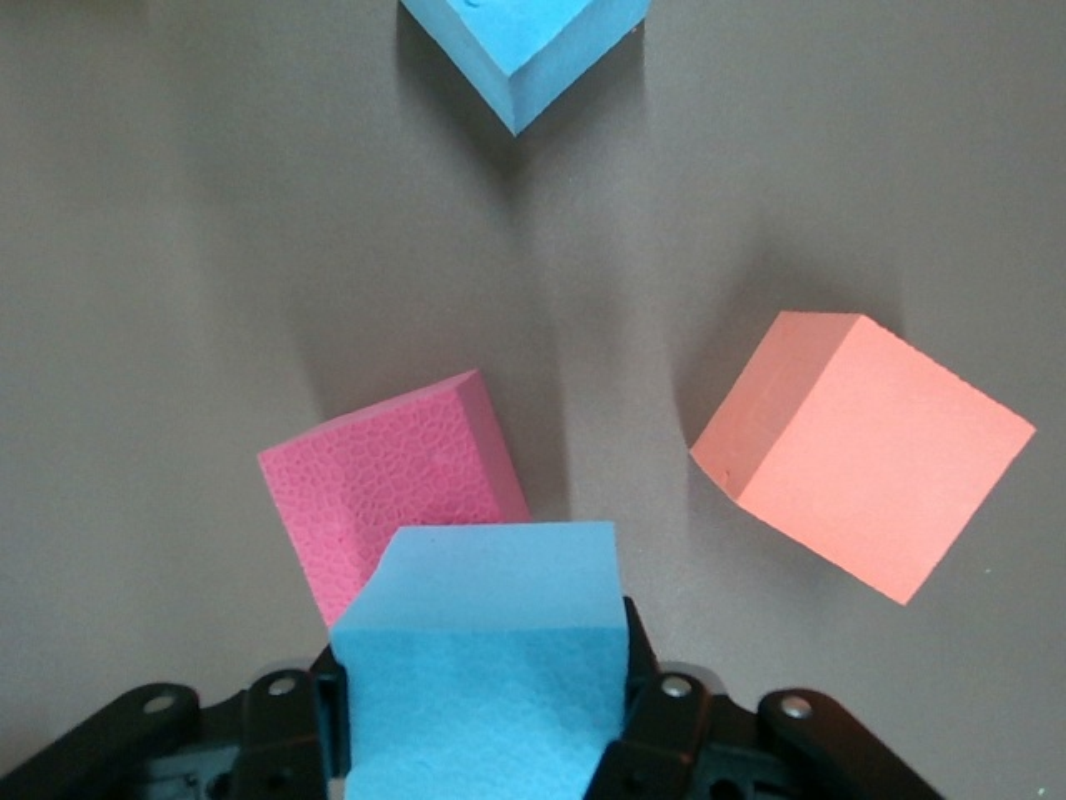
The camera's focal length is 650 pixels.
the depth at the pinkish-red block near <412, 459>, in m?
Close to 0.179 m.
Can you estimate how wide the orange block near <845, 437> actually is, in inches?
Somewhere near 3.2 in.
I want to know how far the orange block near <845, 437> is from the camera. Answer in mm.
Approximately 177 mm.
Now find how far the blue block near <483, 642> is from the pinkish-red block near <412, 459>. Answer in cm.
Estimated: 7.1 cm.
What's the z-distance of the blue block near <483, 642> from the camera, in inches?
4.7 in, roughly.
